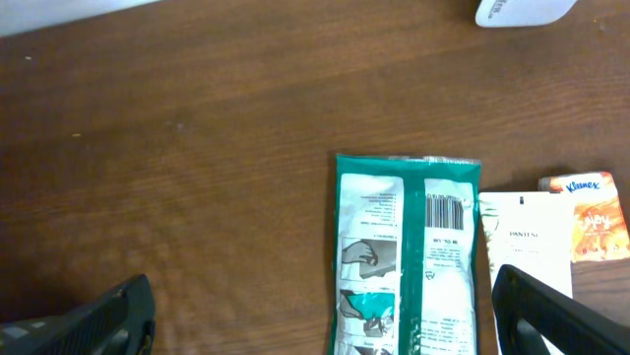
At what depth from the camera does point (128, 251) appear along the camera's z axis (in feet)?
1.121

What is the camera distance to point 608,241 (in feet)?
0.897

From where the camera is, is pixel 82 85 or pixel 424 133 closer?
pixel 424 133

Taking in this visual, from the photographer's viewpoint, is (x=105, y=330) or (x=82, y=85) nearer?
(x=105, y=330)

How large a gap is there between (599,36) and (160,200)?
0.503 m

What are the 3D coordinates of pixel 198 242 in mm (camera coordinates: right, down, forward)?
(-124, 67, 337)

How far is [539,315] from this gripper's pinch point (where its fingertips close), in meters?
0.056

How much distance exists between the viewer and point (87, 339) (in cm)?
6.8

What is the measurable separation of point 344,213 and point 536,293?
24.2cm

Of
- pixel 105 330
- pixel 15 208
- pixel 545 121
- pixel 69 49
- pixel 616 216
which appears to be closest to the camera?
pixel 105 330

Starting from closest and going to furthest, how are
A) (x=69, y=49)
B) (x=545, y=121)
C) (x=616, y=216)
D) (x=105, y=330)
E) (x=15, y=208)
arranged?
(x=105, y=330) → (x=616, y=216) → (x=545, y=121) → (x=15, y=208) → (x=69, y=49)

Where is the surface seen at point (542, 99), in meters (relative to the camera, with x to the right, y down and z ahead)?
(0.238, -0.083, 0.331)

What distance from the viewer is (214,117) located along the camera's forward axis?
36.2 centimetres

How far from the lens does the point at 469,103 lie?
33.7 cm

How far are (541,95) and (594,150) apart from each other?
0.074 m

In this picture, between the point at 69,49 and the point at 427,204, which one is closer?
the point at 427,204

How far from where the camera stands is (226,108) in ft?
1.189

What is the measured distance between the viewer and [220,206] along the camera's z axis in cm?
34.2

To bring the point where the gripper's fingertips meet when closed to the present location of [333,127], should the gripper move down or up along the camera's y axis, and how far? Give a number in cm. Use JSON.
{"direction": "up", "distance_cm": 8.9}

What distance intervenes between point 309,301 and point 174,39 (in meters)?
0.341

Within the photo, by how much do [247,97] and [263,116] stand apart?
3.1 cm

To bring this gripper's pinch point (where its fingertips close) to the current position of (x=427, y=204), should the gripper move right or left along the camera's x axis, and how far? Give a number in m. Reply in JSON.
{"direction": "right", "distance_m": 0.108}

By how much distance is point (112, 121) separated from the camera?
14.68 inches

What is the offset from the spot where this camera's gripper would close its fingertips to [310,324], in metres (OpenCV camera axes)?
(-0.004, 0.109, 0.216)

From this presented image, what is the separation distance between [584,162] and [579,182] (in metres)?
0.047

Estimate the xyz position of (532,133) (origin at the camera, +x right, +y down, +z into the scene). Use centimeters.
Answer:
(22.2, -4.6, 32.5)

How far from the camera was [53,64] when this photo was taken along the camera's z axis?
15.57 inches
